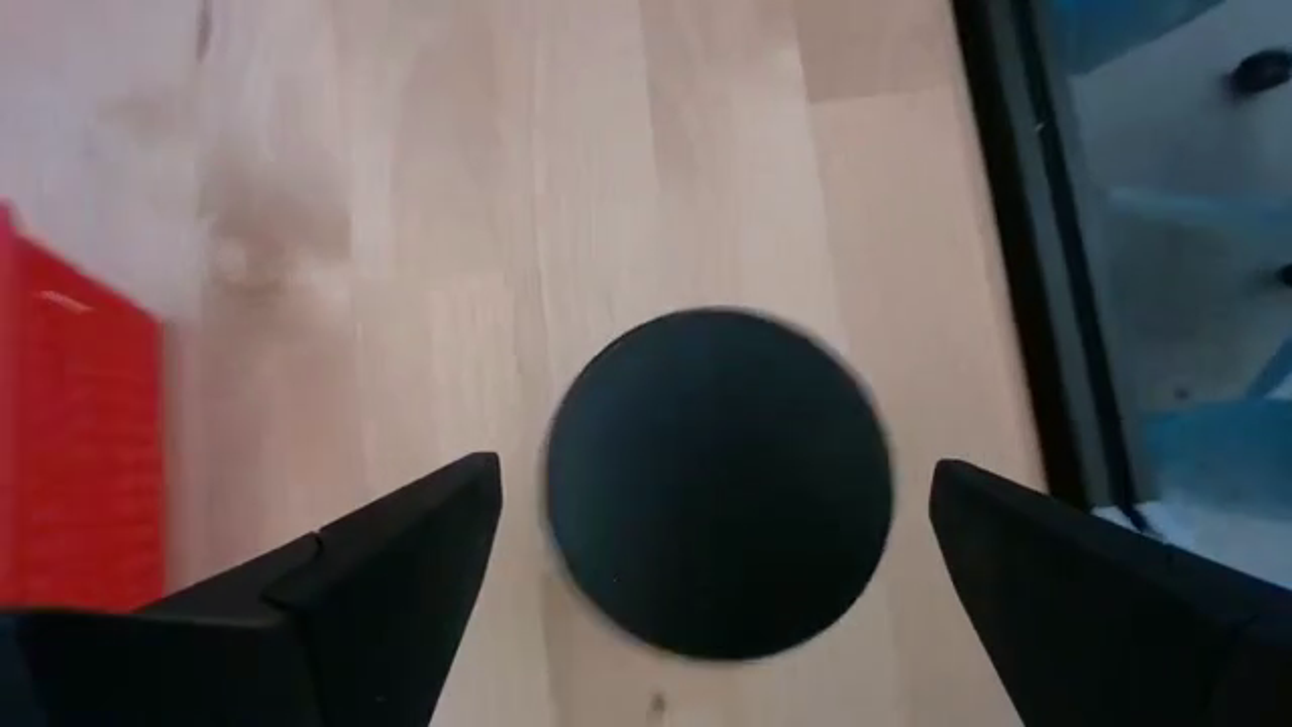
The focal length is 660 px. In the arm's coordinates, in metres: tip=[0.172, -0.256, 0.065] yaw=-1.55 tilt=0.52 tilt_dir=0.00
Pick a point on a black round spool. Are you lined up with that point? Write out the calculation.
Black round spool: at (719, 481)
Where the gripper would land: (712, 484)
Gap right in the picture ≈ -0.001 m
Gap up in the picture ≈ 0.001 m
Picture right, in the arm's axes = (cos(yaw), sin(yaw)) = (cos(-1.55), sin(-1.55)) = (0.021, -1.000)
Picture up, in the arm's axes = (-sin(yaw), cos(yaw)) = (1.000, 0.021)
Move = gap right × picture right + gap up × picture up = -0.001 × (0.021, -1.000) + 0.001 × (1.000, 0.021) = (0.001, 0.001) m
Target = tip + move = (0.172, -0.256) + (0.001, 0.001) = (0.173, -0.255) m
Length of the move = √(0.001² + 0.001²) = 0.001 m
Lined up (within 0.02 m)? 0.001 < 0.02, so yes
